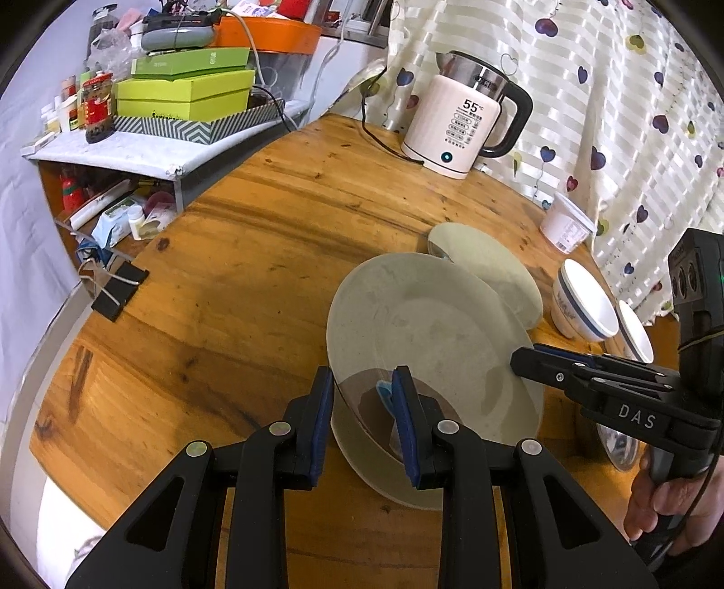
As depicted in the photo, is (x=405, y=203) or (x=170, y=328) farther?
(x=405, y=203)

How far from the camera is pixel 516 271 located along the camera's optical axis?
29.3 centimetres

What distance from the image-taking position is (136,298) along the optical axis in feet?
0.514

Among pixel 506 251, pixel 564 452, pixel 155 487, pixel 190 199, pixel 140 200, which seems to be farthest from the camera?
pixel 140 200

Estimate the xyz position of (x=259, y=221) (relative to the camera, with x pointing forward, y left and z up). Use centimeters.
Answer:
(23.9, 9.3, 7.6)

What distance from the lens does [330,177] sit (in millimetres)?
326

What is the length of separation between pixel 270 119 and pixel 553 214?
0.580 meters

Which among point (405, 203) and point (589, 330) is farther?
point (405, 203)

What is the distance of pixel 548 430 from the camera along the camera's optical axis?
18.9 cm

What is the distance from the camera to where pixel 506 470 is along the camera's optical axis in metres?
0.062

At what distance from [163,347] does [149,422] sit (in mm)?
51

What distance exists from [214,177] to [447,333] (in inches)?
16.85

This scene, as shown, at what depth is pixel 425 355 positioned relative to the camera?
0.544 ft

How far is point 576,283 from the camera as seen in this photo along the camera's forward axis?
0.874 feet

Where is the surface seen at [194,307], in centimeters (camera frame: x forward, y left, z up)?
(16.9, 11.5, -0.3)

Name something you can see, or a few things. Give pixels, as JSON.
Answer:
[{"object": "black binder clip", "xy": [117, 290]}]

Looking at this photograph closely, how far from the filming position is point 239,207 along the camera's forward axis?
0.245 m

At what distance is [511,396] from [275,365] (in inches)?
6.09
